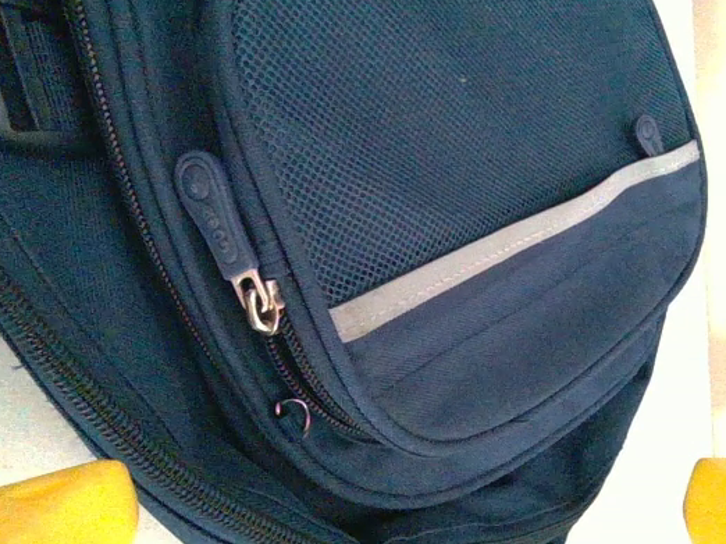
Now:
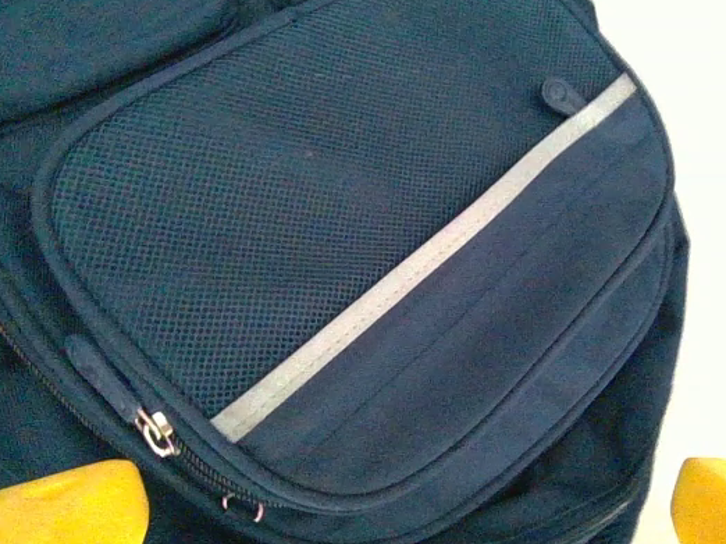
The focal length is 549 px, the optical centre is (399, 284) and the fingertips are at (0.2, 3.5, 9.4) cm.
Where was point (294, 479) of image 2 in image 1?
[381, 403]
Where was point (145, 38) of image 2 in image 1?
out of view
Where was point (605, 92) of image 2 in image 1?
[678, 149]
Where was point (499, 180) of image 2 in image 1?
[589, 188]
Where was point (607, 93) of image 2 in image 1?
[678, 151]
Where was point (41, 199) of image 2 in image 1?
out of view
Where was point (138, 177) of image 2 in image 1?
[320, 18]
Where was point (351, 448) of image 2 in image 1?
[431, 390]
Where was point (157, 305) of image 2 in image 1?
[308, 161]
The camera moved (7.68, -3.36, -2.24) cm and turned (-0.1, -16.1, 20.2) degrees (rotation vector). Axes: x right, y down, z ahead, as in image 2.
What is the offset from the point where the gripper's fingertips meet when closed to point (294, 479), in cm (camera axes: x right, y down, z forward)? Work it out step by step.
Match in image 1: (381, 403)
Lens distortion: small
With the camera's turn undone = (381, 403) rotated by (0.1, 16.1, -20.2) degrees = (580, 378)
Disparity in x = 580 - 294 = 286 px
Pixels from centre = 580 - 399 = 181 px
Depth = (focal length × move right - pixels from centre × move ahead) / disparity = (549 × 7.68 - 181 × (-2.24)) / 286 = (4216.32 - (-405.44)) / 286 = 4621.76 / 286 = 16.2 cm
Right of the camera = (x - centre x) × depth / focal length = (294 - 399) × 16.2 / 549 = -3.1 cm
Down from the camera = (y - centre y) × depth / focal length = (479 - 284) × 16.2 / 549 = 5.8 cm
Offset = (right, down, depth) - fingertips = (-3.1, 5.8, 16.2) - (0.2, 3.5, 9.4) = (-3.3, 2.3, 6.8) cm
Between the fingers? no
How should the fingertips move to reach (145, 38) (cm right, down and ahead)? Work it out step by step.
Match in image 1: out of view, so can't triangulate
Depth ≈ 18.6 cm
Right of the camera = (x - centre x) × depth / focal length = (145 - 399) × 18.6 / 549 = -8.6 cm
Down from the camera = (y - centre y) × depth / focal length = (38 - 284) × 18.6 / 549 = -8.3 cm
Offset = (right, down, depth) - fingertips = (-8.6, -8.3, 18.6) - (0.2, 3.5, 9.4) = (-8.8, -11.8, 9.2) cm
Between the fingers? no
